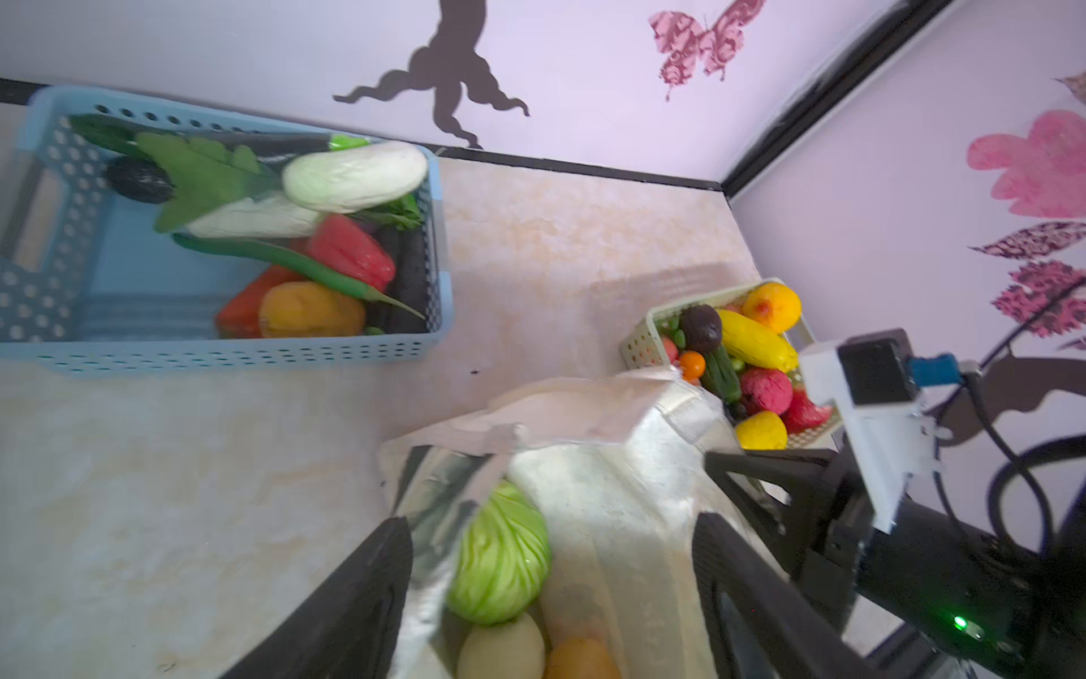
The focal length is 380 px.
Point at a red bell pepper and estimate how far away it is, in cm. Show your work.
Location: (345, 248)
Endpoints: (343, 274), (365, 232)
Size in the image = sqrt((365 - 343)^2 + (274 - 232)^2) = 47 px
Physical size: about 4.1 cm
Depth = focal length * physical size / size in the image = 380 * 4.1 / 47 = 33.1 cm
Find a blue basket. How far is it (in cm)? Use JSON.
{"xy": [115, 300], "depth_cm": 31.9}
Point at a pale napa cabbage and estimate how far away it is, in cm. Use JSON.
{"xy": [503, 567], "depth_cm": 28.5}
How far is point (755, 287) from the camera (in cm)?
56.2
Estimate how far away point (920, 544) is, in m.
0.192
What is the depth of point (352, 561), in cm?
7.5
